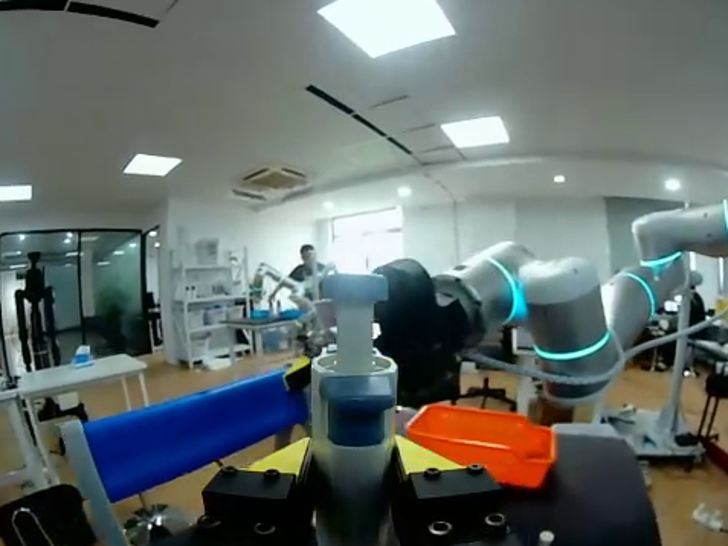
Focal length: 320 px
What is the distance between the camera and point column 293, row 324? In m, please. About 3.26 m.
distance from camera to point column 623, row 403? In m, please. About 2.18 m.
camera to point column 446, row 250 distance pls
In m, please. About 5.45 m.
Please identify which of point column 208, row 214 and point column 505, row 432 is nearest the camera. Point column 505, row 432.
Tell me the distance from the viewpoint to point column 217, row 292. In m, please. About 4.58 m.
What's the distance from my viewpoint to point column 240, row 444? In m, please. About 0.28 m.
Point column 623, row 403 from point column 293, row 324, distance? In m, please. About 3.48 m.
